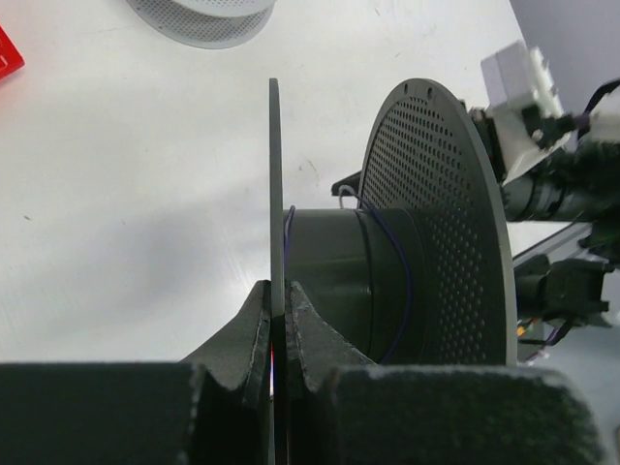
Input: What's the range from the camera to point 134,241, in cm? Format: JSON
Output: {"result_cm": 44}
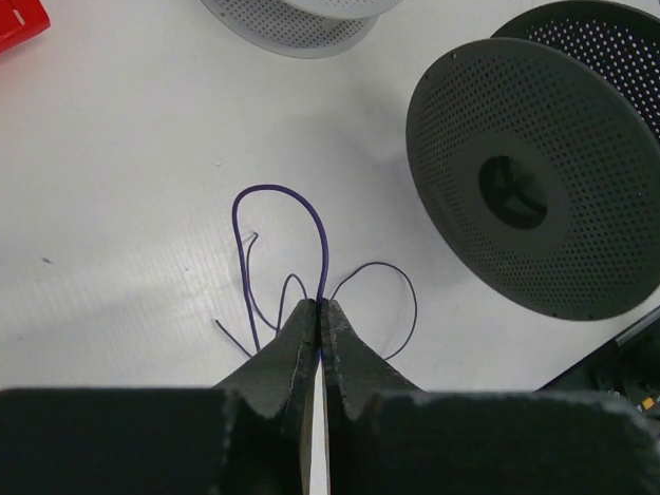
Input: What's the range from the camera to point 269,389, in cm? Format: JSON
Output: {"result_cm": 8}
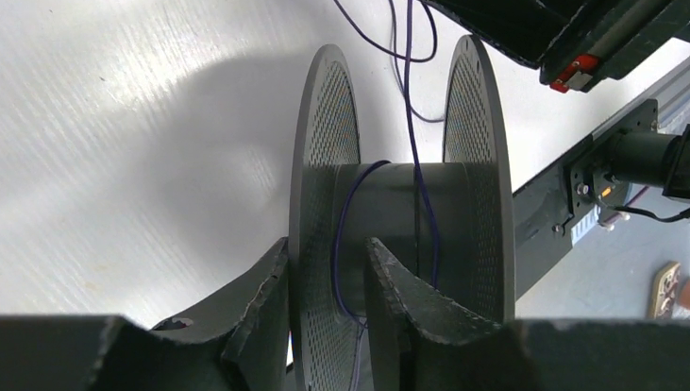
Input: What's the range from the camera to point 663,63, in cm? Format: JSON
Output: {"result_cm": 52}
